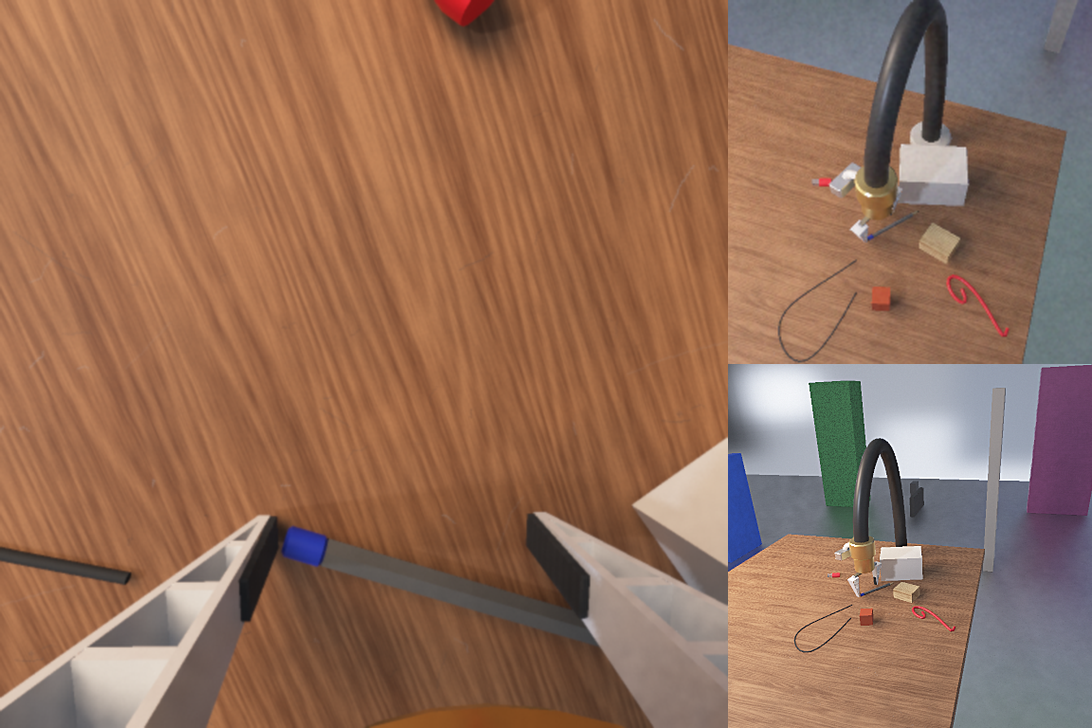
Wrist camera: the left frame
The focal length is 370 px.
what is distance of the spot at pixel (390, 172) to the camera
around 10 cm
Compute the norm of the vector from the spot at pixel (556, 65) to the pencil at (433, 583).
around 15 cm
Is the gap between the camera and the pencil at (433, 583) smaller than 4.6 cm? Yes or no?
no
